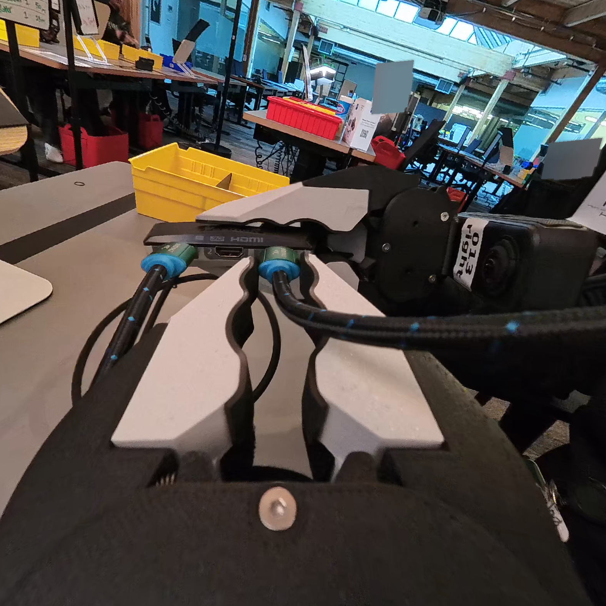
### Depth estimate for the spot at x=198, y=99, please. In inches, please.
Roughly 155.8 in from the viewpoint.

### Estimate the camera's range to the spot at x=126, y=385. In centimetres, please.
Roughly 7.2 cm from the viewpoint.

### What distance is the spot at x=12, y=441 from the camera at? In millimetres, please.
It's about 238 mm away.

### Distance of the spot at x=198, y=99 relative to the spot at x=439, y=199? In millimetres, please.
I'd say 4853 mm.

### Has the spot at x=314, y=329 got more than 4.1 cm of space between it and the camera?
yes

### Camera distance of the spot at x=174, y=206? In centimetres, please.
Approximately 56.9 cm.

